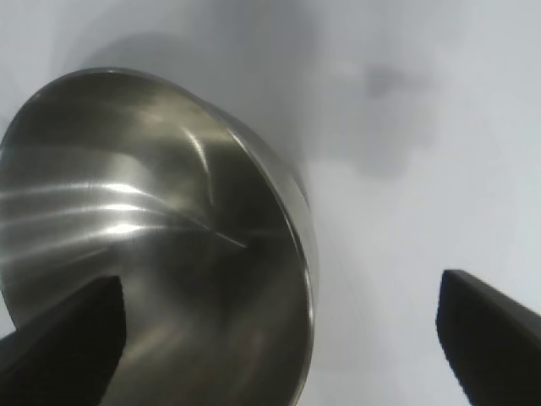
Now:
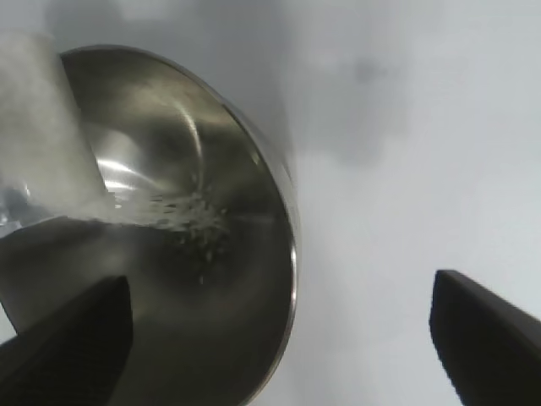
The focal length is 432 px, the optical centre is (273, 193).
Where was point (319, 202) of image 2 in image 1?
[334, 214]
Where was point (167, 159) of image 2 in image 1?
[175, 177]
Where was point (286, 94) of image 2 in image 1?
[292, 103]
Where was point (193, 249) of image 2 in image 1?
[208, 268]
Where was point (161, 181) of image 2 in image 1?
[171, 200]
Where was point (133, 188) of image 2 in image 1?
[142, 208]
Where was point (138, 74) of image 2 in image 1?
[136, 96]
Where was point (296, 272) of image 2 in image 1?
[311, 300]
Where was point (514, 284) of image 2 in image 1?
out of view
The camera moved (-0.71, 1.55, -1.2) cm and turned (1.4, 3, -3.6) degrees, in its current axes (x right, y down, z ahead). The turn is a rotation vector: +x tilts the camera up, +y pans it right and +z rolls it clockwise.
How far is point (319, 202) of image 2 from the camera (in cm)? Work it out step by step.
Match in image 1: (334, 214)
Lens distortion: small
Corrected for the turn = (334, 214) rotated by (-1.4, -3, 3.6) degrees = (309, 228)
Shift in y = 228 − 202 = 26 px
Pixels from centre = 228 − 193 = 35 px
Depth = (focal length × move down − pixels from centre × move ahead) / shift = (432 × 1.55 − 35 × (-1.2)) / 26 = (669.6 − (-42)) / 26 = 711.6 / 26 = 27.4 cm
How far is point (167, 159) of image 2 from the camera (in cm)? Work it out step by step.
Match in image 1: (175, 177)
Lens distortion: small
Corrected for the turn = (175, 177) rotated by (-1.4, -3, 3.6) degrees = (152, 181)
Shift in y = 181 − 159 = 22 px
Pixels from centre = 181 − 193 = -12 px
Depth = (focal length × move down − pixels from centre × move ahead) / shift = (432 × 1.55 − (-12) × (-1.2)) / 22 = (669.6 − 14.4) / 22 = 655.2 / 22 = 29.8 cm
